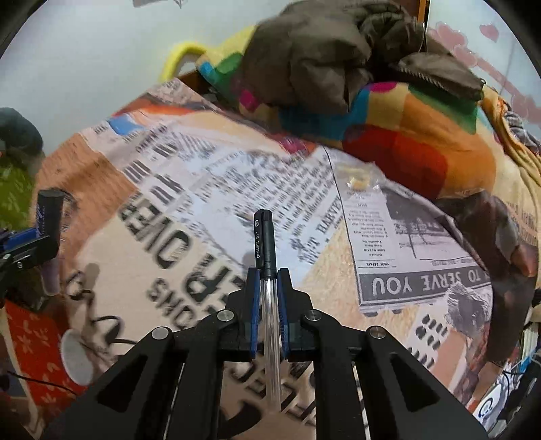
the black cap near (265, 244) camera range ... 0.129 m
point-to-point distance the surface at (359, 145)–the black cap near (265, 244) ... 0.252 m
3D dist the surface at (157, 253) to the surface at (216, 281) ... 0.069 m
